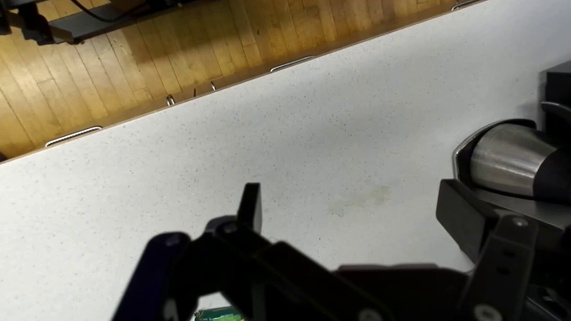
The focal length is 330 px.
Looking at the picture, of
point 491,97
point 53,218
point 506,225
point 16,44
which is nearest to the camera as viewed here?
point 506,225

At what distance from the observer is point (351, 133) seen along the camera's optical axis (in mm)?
609

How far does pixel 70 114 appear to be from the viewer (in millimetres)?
1242

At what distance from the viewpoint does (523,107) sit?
0.695m

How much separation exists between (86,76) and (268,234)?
103.0cm

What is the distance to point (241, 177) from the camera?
579 millimetres

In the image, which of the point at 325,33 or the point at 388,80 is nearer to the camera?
the point at 388,80

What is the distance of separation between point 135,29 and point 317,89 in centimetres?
96.4

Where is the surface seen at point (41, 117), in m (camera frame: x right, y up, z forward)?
(-0.903, 0.159, 1.222)

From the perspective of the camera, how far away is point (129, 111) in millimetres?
1291

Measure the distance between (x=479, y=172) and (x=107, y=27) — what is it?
114.5cm

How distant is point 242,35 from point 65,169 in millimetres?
978

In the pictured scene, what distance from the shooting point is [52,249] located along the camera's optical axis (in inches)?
20.95

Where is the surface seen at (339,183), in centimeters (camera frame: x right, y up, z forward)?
(10.5, -4.4, 63.3)

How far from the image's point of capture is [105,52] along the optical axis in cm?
121.7

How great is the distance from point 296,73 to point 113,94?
986mm

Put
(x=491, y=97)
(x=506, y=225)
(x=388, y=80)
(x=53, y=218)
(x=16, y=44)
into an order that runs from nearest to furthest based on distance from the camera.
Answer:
(x=506, y=225), (x=53, y=218), (x=388, y=80), (x=491, y=97), (x=16, y=44)

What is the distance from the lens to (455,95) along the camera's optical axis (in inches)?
25.37

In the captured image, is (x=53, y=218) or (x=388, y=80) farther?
(x=388, y=80)

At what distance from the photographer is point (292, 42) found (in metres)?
1.376

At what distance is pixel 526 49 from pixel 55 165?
88.0cm

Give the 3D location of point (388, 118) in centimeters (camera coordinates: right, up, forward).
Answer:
(19.5, 7.9, 62.1)

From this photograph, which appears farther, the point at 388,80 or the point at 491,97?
the point at 491,97
